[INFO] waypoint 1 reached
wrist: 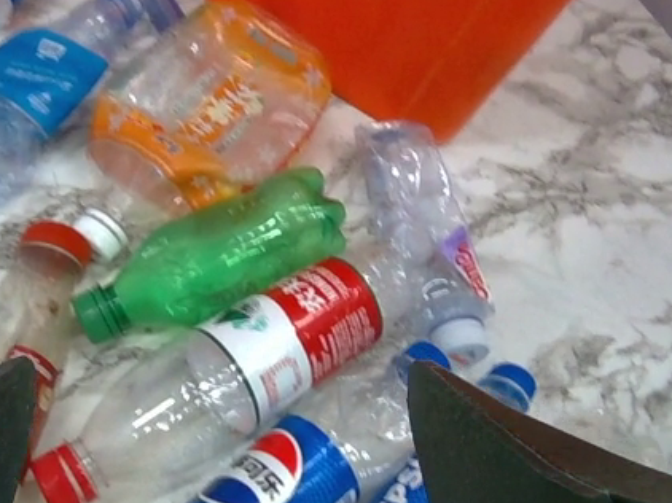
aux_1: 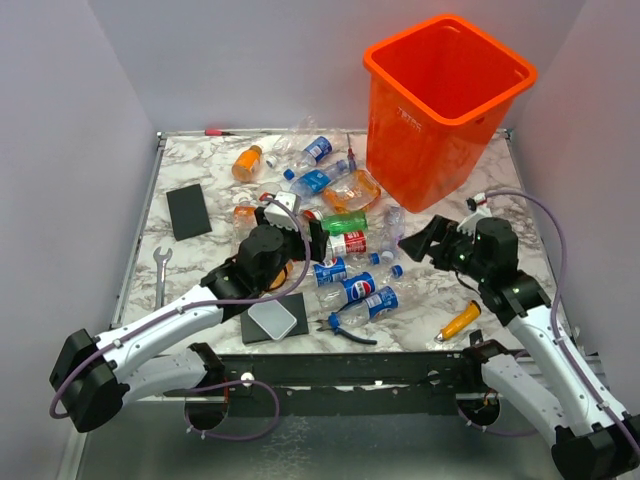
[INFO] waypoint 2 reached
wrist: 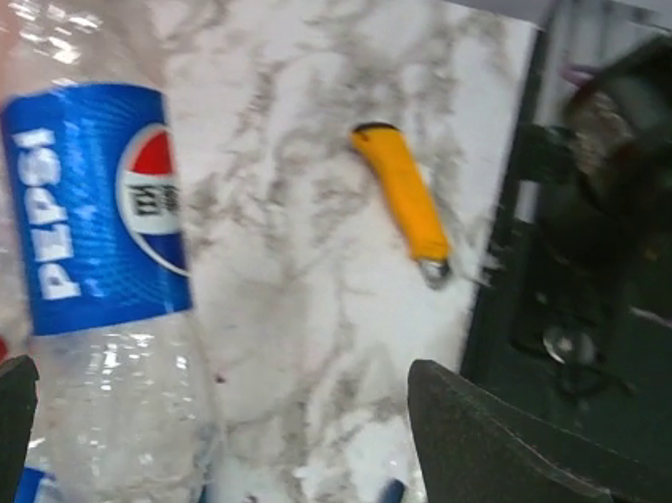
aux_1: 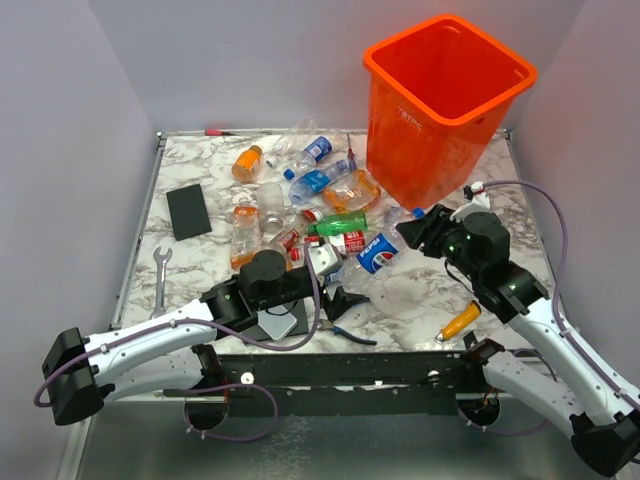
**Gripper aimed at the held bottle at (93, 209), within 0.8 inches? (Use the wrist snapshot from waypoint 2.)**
No

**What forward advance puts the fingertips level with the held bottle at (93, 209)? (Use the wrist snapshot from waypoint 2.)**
2.6 inches

